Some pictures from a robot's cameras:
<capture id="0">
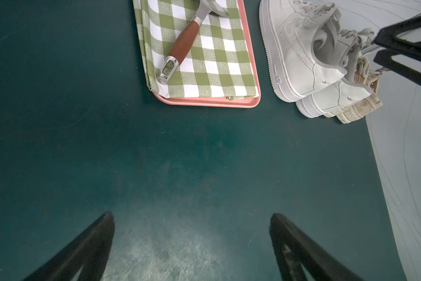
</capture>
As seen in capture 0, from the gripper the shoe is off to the right.
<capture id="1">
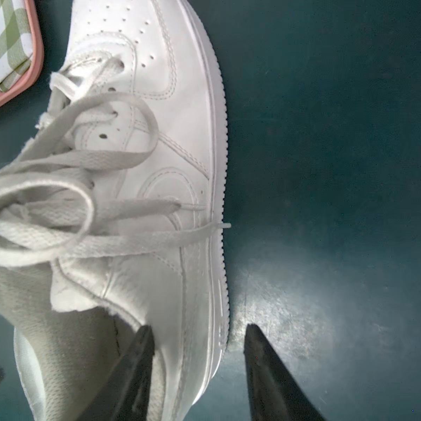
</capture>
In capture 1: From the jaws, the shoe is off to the left as seen in the photo.
